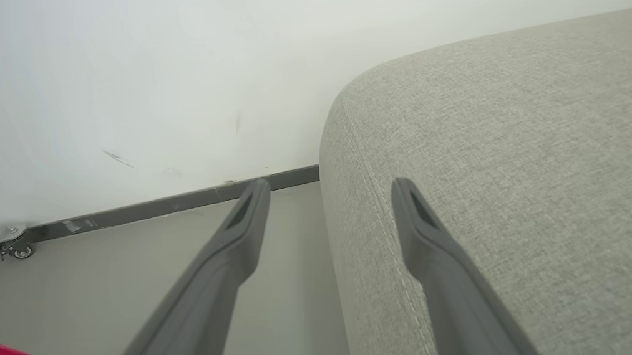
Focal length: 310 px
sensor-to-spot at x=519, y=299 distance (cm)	12
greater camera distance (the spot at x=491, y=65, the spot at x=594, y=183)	spot at x=491, y=65
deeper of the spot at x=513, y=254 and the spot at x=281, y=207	spot at x=281, y=207
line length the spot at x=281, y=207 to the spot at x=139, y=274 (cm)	34
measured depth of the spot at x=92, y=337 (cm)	54
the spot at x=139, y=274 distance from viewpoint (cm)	64
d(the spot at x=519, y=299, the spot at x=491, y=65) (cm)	20
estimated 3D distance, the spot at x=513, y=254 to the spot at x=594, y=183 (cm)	5
